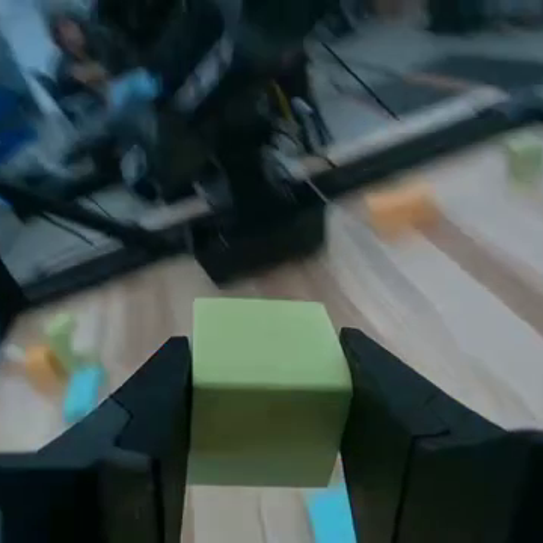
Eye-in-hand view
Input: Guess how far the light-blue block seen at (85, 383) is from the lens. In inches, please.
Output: About 18 inches.
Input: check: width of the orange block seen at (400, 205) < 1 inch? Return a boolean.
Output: False
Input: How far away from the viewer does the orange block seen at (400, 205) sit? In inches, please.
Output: About 20 inches.
